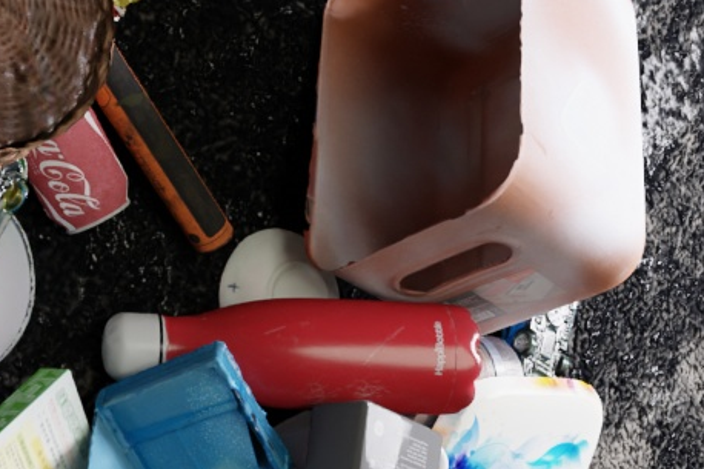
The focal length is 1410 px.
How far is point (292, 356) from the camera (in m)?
0.865
